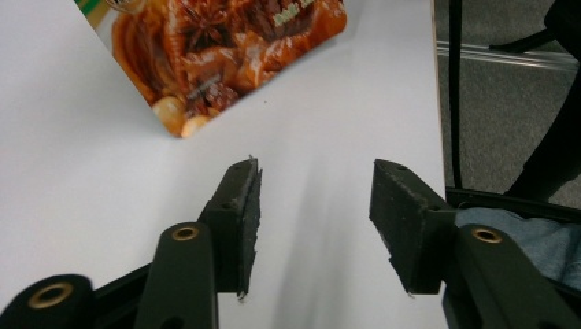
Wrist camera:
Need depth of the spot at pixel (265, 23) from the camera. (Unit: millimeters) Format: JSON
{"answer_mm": 210}

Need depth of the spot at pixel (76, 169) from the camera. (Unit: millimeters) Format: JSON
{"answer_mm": 196}

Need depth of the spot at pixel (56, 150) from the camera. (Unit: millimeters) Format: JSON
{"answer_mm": 205}

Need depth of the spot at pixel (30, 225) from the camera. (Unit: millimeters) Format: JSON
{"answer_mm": 177}

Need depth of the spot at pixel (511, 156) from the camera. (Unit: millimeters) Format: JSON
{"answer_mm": 947}

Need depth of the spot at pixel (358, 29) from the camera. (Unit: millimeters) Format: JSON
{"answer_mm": 261}

